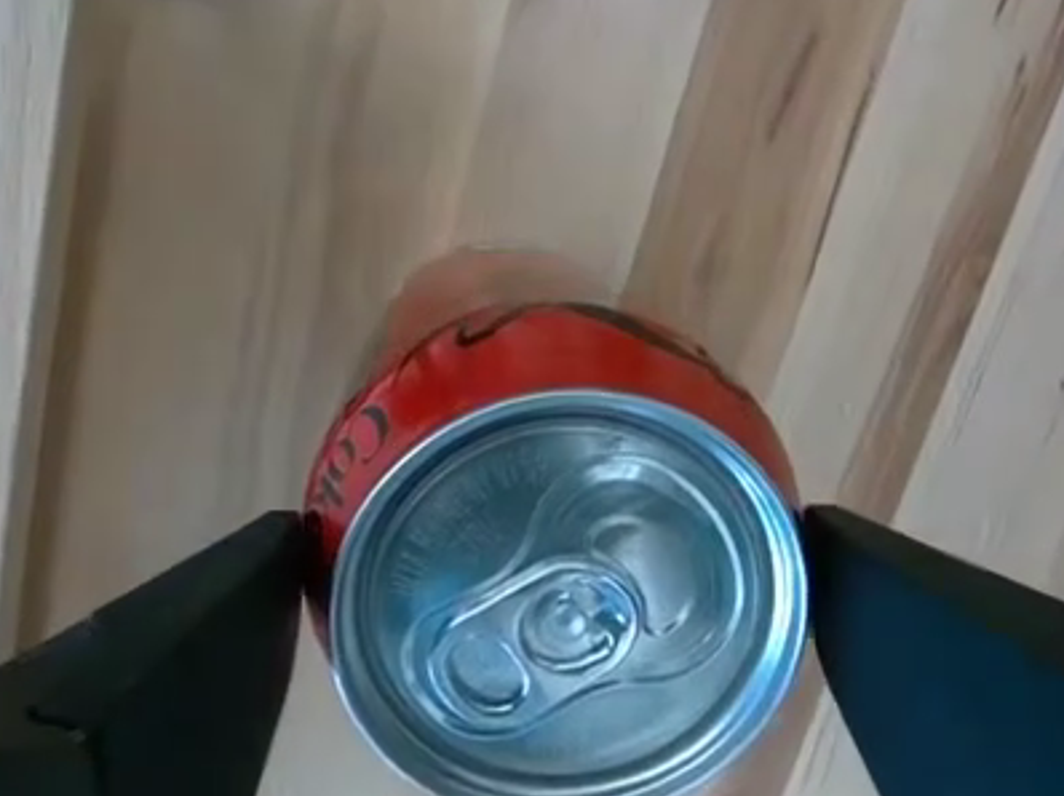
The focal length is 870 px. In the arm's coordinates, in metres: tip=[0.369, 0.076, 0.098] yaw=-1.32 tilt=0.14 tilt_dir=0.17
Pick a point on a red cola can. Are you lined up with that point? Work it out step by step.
Red cola can: at (560, 594)
Where the gripper would land: (559, 551)
Gap right in the image ≈ -0.001 m
Gap up in the image ≈ -0.001 m
Image right, in the arm's axes = (cos(yaw), sin(yaw)) = (cos(-1.32), sin(-1.32)) = (0.248, -0.969)
Image up, in the arm's axes = (-sin(yaw), cos(yaw)) = (0.969, 0.248)
Move = gap right × image right + gap up × image up = -0.001 × (0.248, -0.969) + (-0.001) × (0.969, 0.248) = (-0.001, 0.001) m
Target = tip + move = (0.369, 0.076) + (-0.001, 0.001) = (0.368, 0.077) m
Distance to move = √((-0.001)² + 0.001²) = 0.001 m
Lined up (within 0.02 m)? 0.001 < 0.02, so yes
